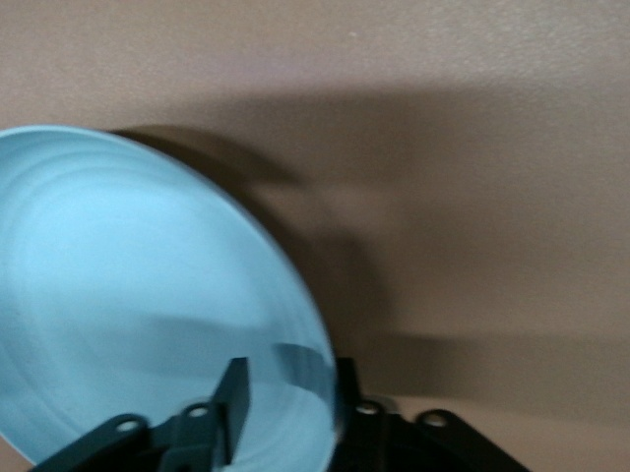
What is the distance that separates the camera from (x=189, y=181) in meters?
0.142

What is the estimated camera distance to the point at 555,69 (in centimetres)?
10.5

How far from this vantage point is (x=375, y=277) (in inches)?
5.57

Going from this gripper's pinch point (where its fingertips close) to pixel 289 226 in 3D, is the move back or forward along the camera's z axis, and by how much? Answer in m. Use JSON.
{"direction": "back", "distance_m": 0.021}

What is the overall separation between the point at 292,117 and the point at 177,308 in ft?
0.313

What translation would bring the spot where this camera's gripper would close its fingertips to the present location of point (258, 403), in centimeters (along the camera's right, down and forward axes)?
(-1.6, 1.5, 0.6)

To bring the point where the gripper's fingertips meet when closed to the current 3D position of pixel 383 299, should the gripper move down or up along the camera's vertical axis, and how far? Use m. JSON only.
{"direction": "up", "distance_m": 0.036}

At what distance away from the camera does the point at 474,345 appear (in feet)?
0.461

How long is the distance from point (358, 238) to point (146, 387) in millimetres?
133

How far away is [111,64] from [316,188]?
0.087 metres

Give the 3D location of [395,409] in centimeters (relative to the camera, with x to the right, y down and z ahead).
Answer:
(3.3, 7.3, 16.1)

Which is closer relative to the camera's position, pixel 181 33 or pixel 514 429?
pixel 181 33

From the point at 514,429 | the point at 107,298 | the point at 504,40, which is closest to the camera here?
the point at 504,40

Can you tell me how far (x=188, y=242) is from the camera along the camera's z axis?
0.150 meters

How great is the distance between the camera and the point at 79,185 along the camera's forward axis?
154 millimetres

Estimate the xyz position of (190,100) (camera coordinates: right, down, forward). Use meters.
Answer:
(-0.045, -0.049, 0.135)

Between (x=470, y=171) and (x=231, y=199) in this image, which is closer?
(x=470, y=171)

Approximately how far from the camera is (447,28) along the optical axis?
0.108m

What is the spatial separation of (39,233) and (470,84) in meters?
0.185

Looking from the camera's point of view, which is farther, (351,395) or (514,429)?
(514,429)

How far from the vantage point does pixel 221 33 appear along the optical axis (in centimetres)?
12.4

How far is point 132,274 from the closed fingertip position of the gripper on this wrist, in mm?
82

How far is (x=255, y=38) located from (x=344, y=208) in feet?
0.206

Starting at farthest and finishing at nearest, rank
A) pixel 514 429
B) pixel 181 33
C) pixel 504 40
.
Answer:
pixel 514 429
pixel 181 33
pixel 504 40

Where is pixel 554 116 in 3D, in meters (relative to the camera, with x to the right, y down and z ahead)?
(0.068, -0.035, 0.109)

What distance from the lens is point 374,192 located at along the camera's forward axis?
0.428 feet

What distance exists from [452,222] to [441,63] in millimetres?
50
